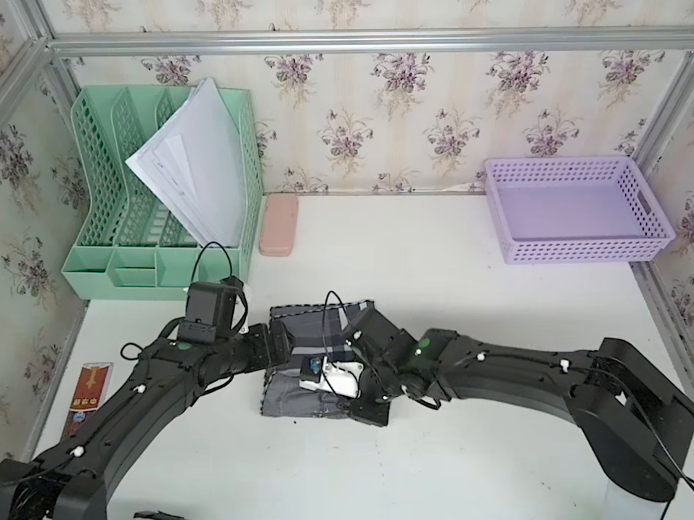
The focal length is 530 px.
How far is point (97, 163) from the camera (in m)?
1.102
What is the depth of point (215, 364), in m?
0.666
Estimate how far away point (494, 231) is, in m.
1.163
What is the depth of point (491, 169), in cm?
120.1
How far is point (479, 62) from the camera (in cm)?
104.0
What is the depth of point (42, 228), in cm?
96.8
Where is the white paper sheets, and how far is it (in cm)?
(194, 162), 96.6 cm
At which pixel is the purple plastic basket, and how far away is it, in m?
(594, 207), 1.198 m
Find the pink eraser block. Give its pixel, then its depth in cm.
(279, 221), 119.1 cm
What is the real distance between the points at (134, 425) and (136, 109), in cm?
77.1
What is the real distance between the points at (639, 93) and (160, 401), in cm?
105.3
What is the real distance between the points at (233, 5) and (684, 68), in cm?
85.8
